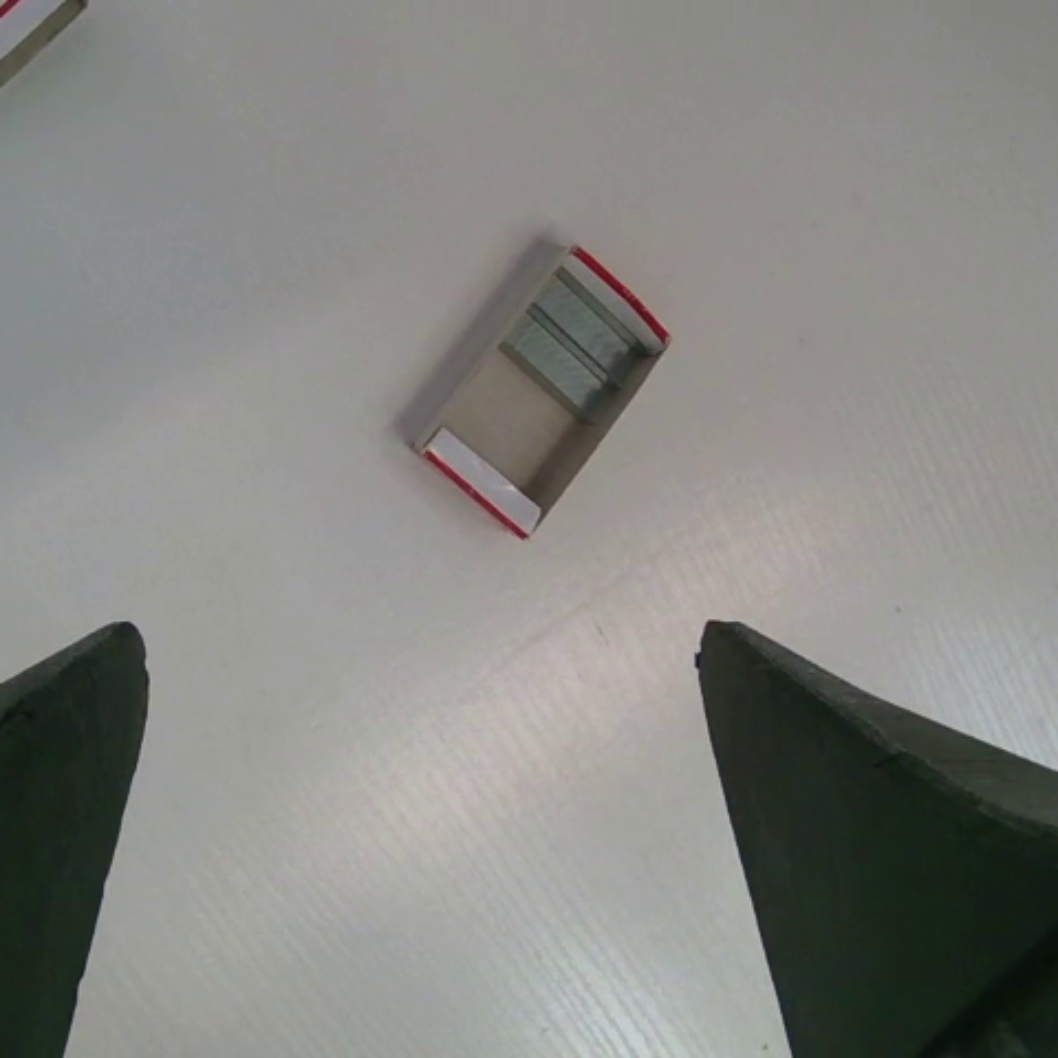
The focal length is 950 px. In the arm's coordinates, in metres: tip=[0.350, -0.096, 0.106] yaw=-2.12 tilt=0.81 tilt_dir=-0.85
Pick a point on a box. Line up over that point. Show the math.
Box: pixel (521, 424)
Going straight down, the gripper lands at: (312, 562)
Error right in the image ≈ 0.056 m
Error up in the image ≈ 0.034 m
Image right, in the arm's axes = (cos(yaw), sin(yaw)) = (cos(-2.12), sin(-2.12)) = (-0.522, -0.853)
Image up, in the arm's axes = (-sin(yaw), cos(yaw)) = (0.853, -0.522)
Move = error right * image right + error up * image up = 0.056 * (-0.522, -0.853) + 0.034 * (0.853, -0.522) = (0.000, -0.066) m
Goal = tip + move = (0.350, -0.096) + (0.000, -0.066) = (0.350, -0.162) m
Length of the move = sqrt(0.000^2 + (-0.066)^2) = 0.066 m
Lined up already (within 0.02 m)? 0.066 >= 0.02, so no
